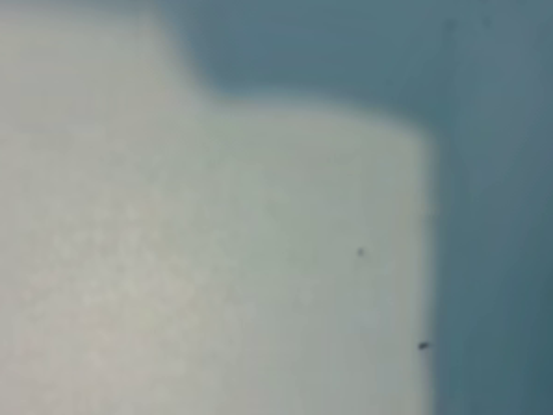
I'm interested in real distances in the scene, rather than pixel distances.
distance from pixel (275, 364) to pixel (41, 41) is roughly 0.067 m
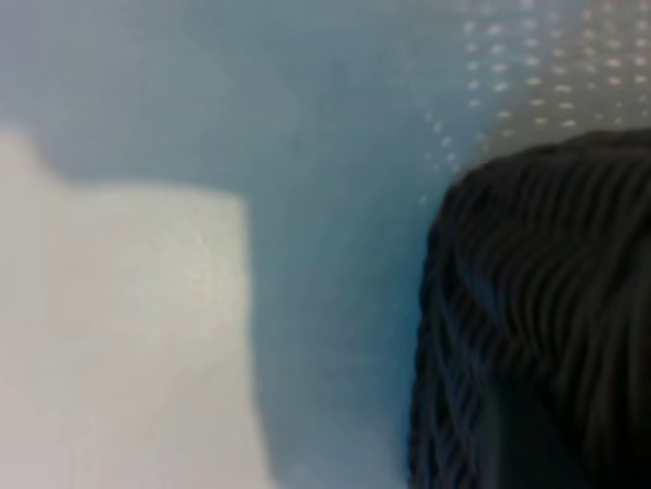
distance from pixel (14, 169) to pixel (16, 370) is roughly 0.054 m
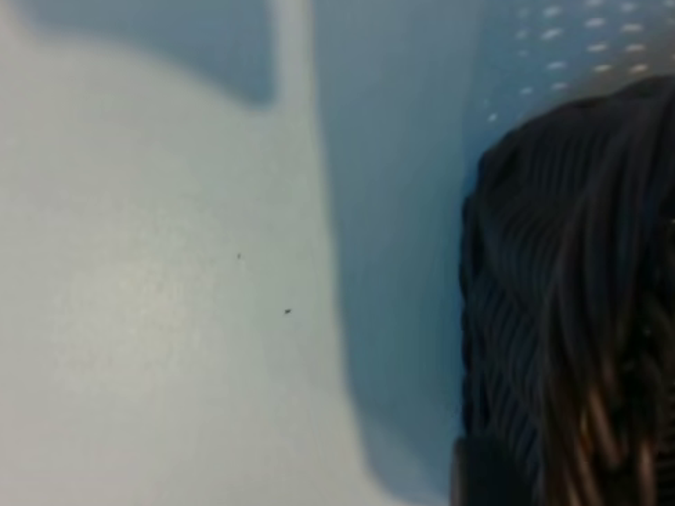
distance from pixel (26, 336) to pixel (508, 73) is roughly 0.149 m
